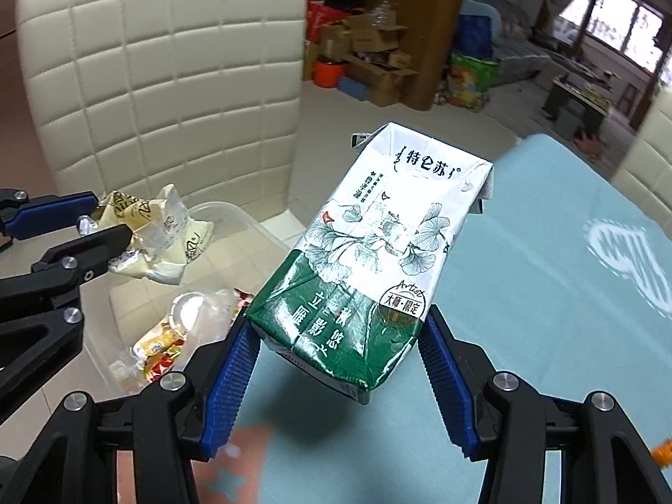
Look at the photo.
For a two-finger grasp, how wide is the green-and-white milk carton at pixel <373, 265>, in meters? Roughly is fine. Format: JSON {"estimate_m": 0.05}
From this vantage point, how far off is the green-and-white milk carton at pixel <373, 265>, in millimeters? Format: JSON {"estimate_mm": 111}
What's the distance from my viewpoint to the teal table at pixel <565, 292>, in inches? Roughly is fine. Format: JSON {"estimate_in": 10}
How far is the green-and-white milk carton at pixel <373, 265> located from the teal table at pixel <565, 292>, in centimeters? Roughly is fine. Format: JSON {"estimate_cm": 23}
